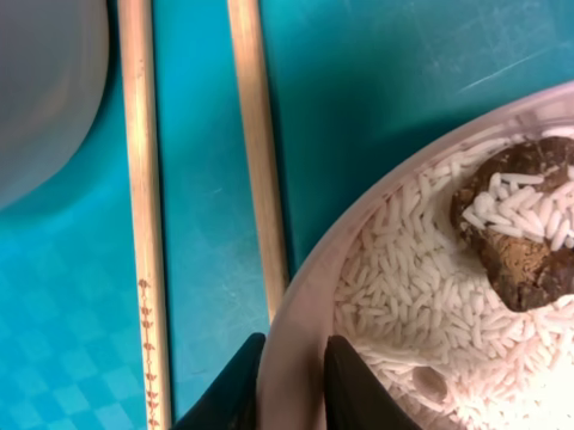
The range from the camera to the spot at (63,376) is 14.2 centimeters.
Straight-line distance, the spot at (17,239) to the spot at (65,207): 2.4 centimeters.
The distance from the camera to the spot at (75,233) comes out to 12.4 centimeters.
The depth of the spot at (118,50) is 10.5 centimeters.
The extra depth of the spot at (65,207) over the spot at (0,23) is 6.0 centimeters.
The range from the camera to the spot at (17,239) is 13.0 centimeters.
